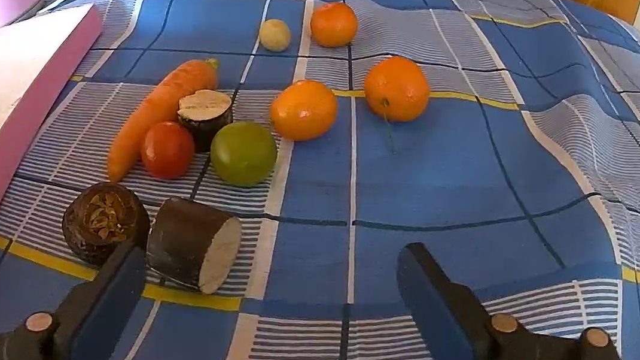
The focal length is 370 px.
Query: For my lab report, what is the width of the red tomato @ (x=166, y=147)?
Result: 2.7cm
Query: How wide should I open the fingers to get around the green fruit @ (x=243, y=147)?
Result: 3.2cm
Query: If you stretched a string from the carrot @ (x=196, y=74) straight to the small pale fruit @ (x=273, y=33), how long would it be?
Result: 8.5cm
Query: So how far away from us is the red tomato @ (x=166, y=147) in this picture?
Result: 18.5cm
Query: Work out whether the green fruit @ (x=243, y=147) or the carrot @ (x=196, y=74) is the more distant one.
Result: The carrot
